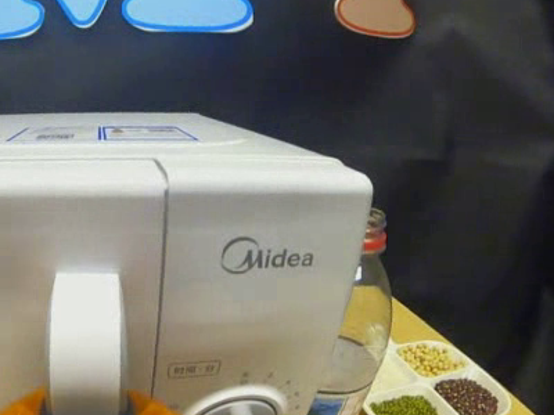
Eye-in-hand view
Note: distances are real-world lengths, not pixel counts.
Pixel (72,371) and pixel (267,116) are 44.4 cm apart.
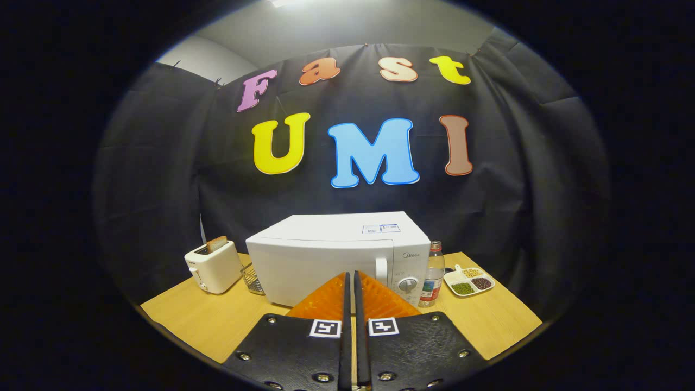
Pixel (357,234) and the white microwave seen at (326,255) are 8.2 cm apart.
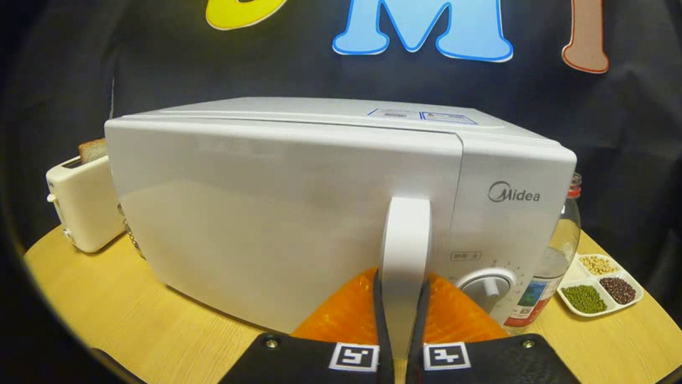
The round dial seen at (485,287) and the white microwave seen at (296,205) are 11.8 cm apart.
